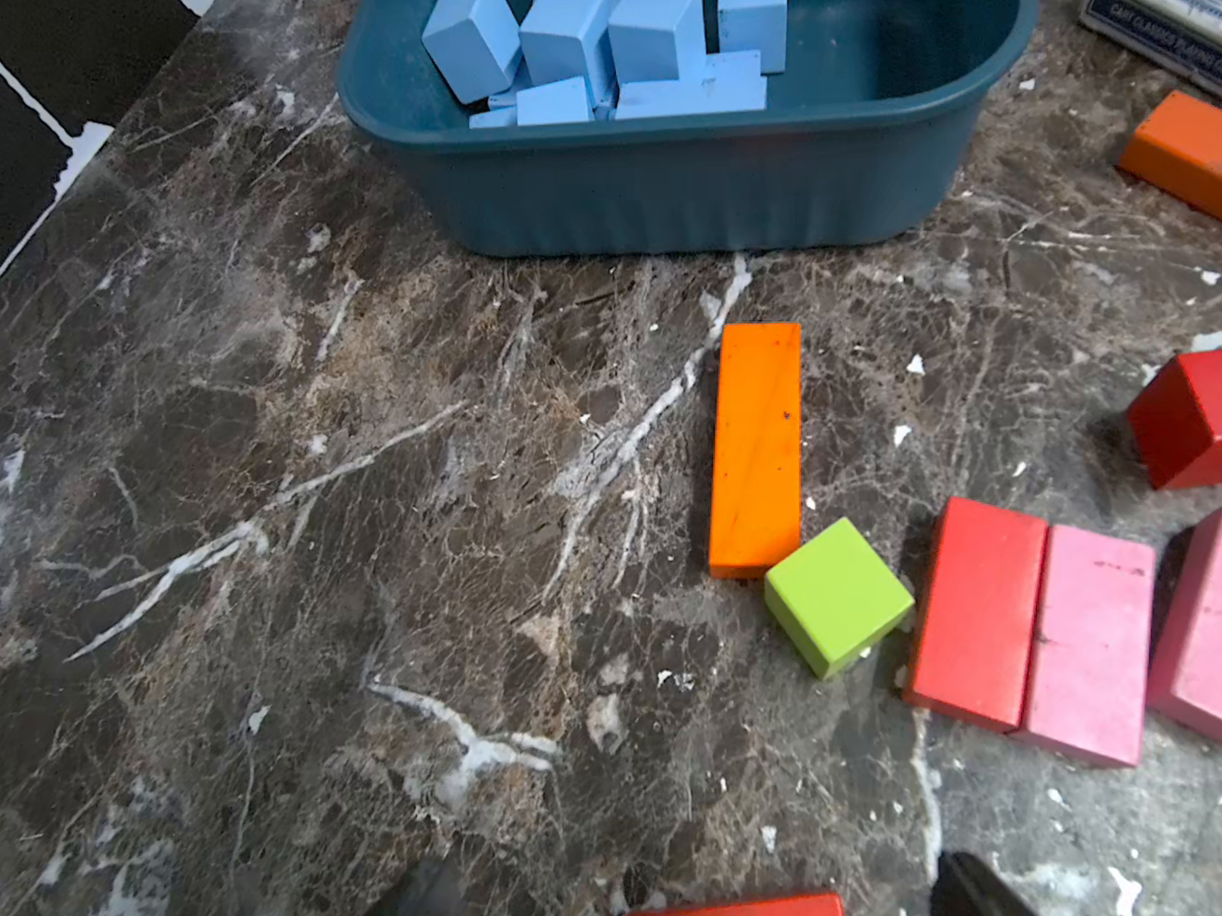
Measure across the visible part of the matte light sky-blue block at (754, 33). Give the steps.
Real size ≈ 3.0 cm
Endpoints: (719, 33), (786, 33)
Size in the image = 786 - 719 = 67 px
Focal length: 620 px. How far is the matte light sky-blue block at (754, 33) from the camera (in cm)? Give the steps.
Distance = focal length · real size / size in the image = 620 · 3.0 / 67 = 27.8 cm
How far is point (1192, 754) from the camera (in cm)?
17.4
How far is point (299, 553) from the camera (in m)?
0.234
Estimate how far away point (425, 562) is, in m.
0.227
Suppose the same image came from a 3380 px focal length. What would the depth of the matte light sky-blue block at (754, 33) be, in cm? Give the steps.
Distance = focal length · real size / size in the image = 3380 · 3.0 / 67 = 151.3 cm
